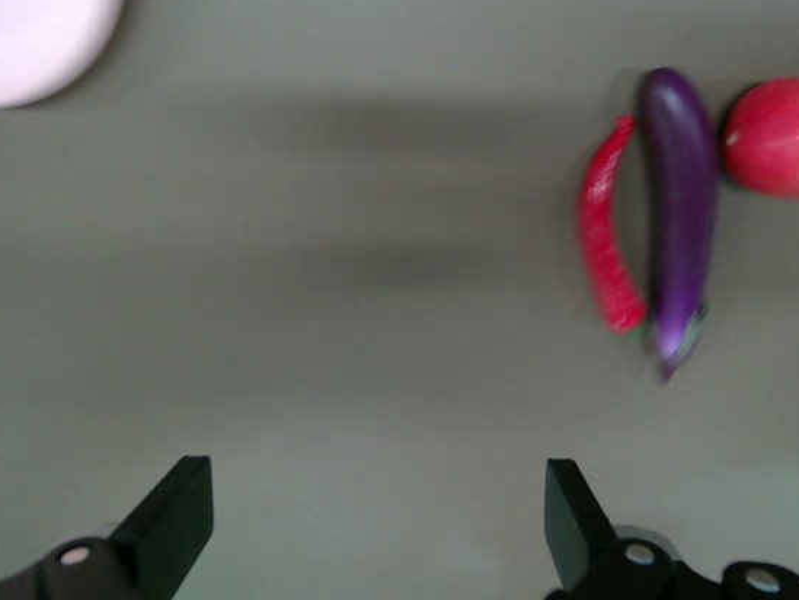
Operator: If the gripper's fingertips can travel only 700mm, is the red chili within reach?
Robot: Yes
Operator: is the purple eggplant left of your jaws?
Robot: No
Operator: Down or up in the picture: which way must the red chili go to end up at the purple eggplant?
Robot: Up
